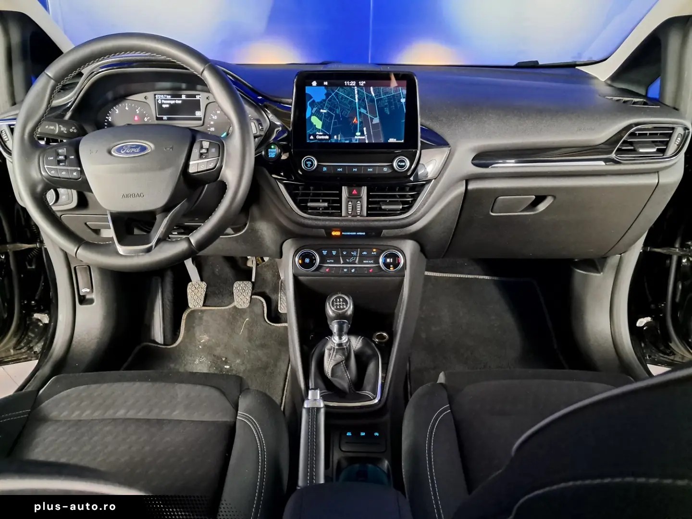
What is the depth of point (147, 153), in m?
0.81
